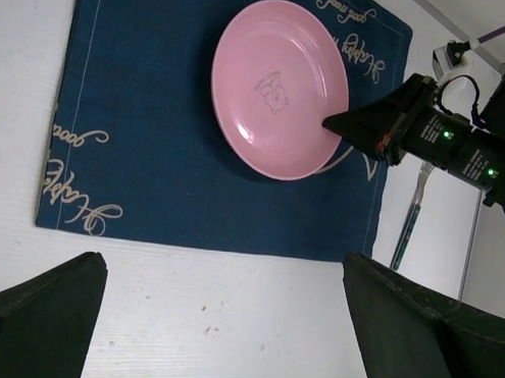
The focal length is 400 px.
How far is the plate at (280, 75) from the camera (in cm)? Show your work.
Real size ≈ 19.8 cm
Edge pixels: (264, 0), (294, 178)
Size in the image = √((294 - 264)² + (178 - 0)²) = 181 px
Depth = focal length × real size / size in the image = 400 × 19.8 / 181 = 43.8 cm
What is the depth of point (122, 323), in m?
0.403
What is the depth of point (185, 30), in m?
0.403
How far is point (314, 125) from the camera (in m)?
0.504
